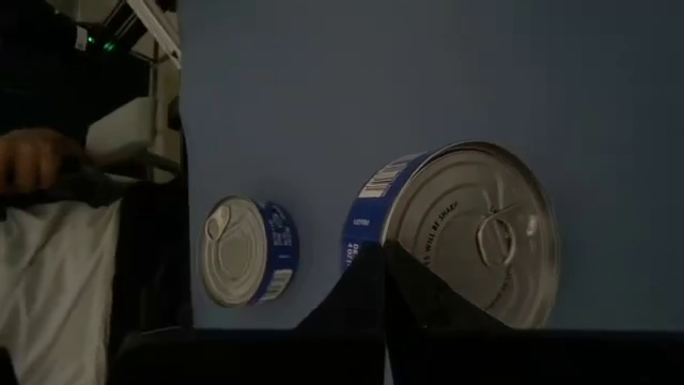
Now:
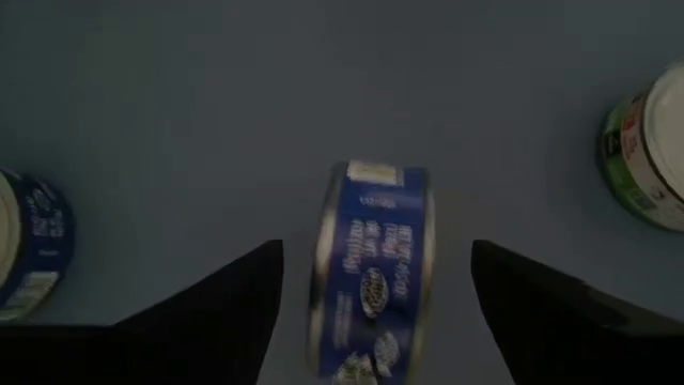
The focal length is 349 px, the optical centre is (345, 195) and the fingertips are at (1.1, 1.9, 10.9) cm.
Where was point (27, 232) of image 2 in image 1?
[270, 244]
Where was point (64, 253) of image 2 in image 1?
[293, 255]
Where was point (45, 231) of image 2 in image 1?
[281, 242]
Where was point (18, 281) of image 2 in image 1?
[270, 276]
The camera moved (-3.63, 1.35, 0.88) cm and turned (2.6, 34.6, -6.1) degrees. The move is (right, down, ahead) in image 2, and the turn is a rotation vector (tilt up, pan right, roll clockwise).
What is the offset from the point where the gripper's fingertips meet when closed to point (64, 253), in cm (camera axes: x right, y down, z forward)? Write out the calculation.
Match in image 1: (293, 255)
Lens distortion: small
With the camera's turn undone = (293, 255) rotated by (-2.6, -34.6, 6.1) degrees = (6, 275)
Disparity in x = 6 - 64 = -58 px
Pixels from centre = 6 - 345 = -339 px
Depth = (focal length × move right - pixels from centre × move ahead) / disparity = (349 × (-3.63) - (-339) × 0.88) / (-58) = (-1266.87 - (-298.32)) / (-58) = -968.55 / (-58) = 16.7 cm
Right of the camera ≈ -13.6 cm
Down from the camera ≈ 2.9 cm
From the fingertips = (right, down, depth) - fingertips = (-13.6, 2.9, 16.7) - (1.1, 1.9, 10.9) = (-14.7, 1.0, 5.8) cm
Would closing now pinch that exact spot? no
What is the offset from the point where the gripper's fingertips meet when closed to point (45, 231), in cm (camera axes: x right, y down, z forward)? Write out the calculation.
Match in image 1: (281, 242)
Lens distortion: too large to triangulate
Estimated depth ≈ 16.8 cm
Right of the camera ≈ -14.7 cm
Down from the camera ≈ 1.8 cm
From the fingertips = (right, down, depth) - fingertips = (-14.7, 1.8, 16.8) - (1.1, 1.9, 10.9) = (-15.8, -0.1, 5.9) cm
Would closing now pinch that exact spot? no
